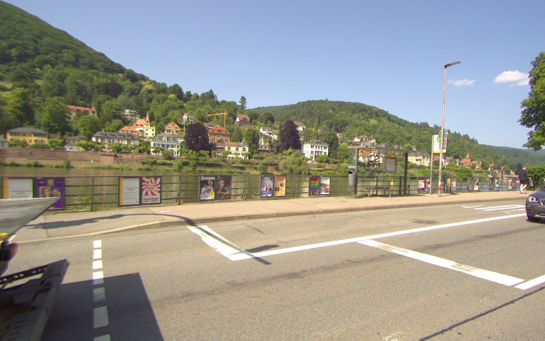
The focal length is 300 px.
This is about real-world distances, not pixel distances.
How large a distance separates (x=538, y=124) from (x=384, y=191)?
32868 millimetres

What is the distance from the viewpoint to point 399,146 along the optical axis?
15.4 metres

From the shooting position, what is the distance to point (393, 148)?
1622 centimetres

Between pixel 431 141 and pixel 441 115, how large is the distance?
6.19 ft

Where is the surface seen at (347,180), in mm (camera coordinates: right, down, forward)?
(3607, 458, 14374)

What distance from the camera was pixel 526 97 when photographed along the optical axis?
120 feet

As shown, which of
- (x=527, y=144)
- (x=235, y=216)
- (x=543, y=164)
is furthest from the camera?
(x=527, y=144)

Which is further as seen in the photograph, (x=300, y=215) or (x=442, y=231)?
(x=300, y=215)

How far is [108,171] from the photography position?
31.6ft

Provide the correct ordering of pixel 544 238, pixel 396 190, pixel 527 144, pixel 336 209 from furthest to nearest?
pixel 527 144
pixel 396 190
pixel 336 209
pixel 544 238

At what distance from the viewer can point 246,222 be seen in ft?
26.6

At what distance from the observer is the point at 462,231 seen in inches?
285

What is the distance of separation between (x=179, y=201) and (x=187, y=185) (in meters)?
0.59

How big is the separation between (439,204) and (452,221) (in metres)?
4.41

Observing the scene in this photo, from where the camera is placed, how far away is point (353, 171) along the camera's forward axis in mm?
14510

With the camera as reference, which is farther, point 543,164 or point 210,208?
point 543,164

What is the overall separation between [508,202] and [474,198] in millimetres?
1566

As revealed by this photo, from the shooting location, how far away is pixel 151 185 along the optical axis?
1042 centimetres

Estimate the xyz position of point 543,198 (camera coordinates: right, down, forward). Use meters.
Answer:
(8.48, 0.85, 9.17)

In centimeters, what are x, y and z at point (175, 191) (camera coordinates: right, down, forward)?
(-351, 75, 1110)

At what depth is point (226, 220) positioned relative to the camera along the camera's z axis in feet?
27.4

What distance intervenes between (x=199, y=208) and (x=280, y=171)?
4853 mm

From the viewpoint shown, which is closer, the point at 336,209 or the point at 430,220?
the point at 430,220
